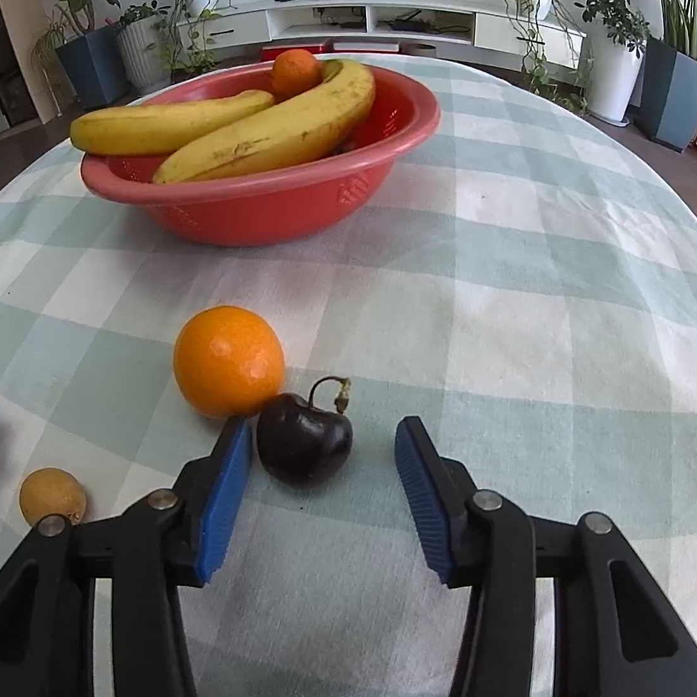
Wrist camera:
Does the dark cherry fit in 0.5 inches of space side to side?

No

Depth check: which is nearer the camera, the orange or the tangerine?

The orange

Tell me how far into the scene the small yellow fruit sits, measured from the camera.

Around 4 inches

